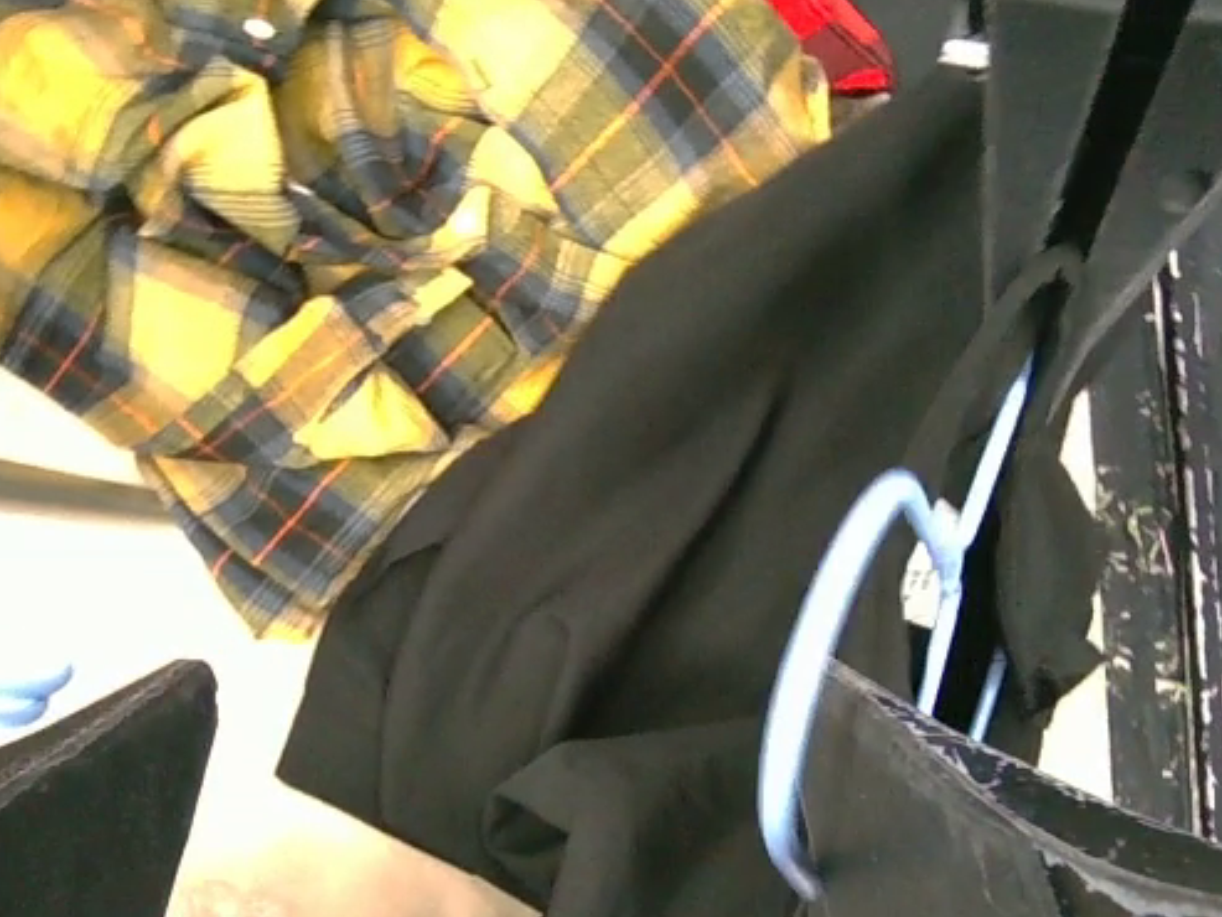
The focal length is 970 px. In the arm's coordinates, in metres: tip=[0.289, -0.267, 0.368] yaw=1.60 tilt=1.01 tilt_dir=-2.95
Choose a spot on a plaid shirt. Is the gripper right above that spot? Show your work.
Plaid shirt: pixel (283, 189)
Where the gripper would land: (689, 675)
Gap right in the image ≈ -0.170 m
Gap up in the image ≈ 0.216 m
Image right, in the arm's axes = (cos(yaw), sin(yaw)) = (cos(1.60), sin(1.60)) = (-0.029, 1.000)
Image up, in the arm's axes = (-sin(yaw), cos(yaw)) = (-1.000, -0.029)
Move = gap right · image right + gap up · image up = -0.170 · (-0.029, 1.000) + 0.216 · (-1.000, -0.029) = (-0.211, -0.176) m
New position = tip + move = (0.289, -0.267) + (-0.211, -0.176) = (0.078, -0.443) m
Distance to move = √((-0.211)² + (-0.176)²) = 0.275 m
Lined up (within 0.02 m)? 0.275 ≥ 0.02, so no
